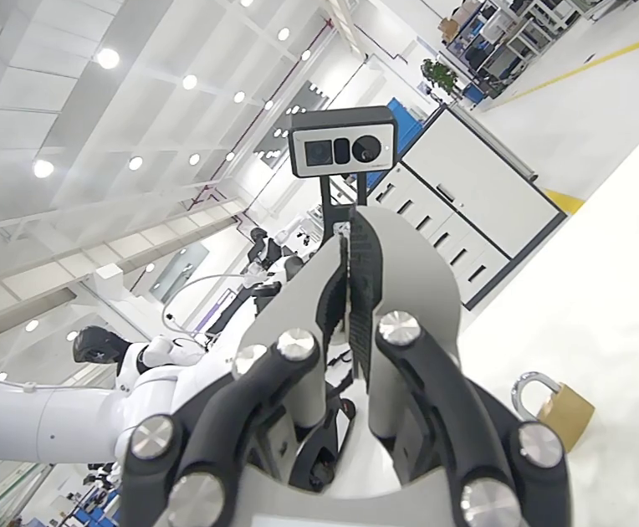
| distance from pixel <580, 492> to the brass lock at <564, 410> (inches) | 2.2 |
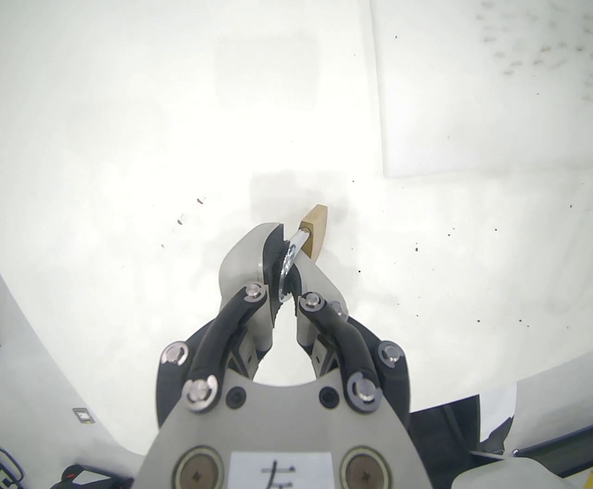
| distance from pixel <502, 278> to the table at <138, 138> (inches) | 11.9 |
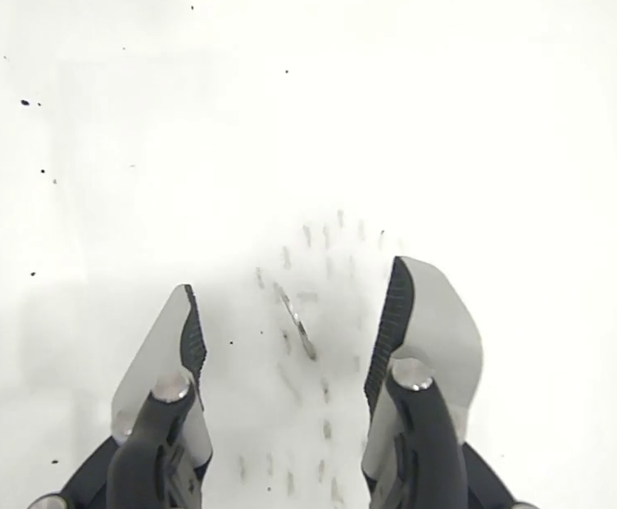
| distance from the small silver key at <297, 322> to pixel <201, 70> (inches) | 4.0 |
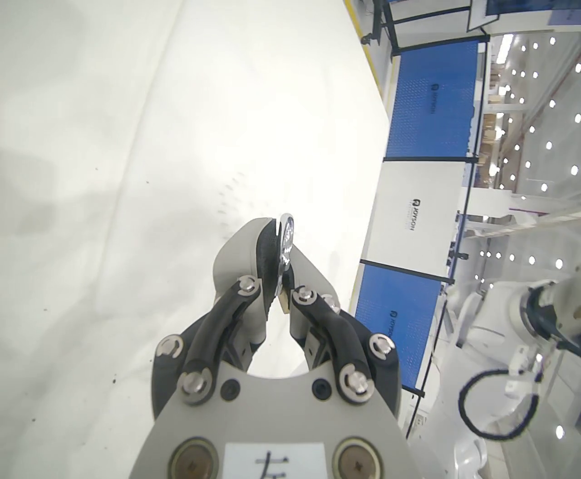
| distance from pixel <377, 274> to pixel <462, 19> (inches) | 127.4 |
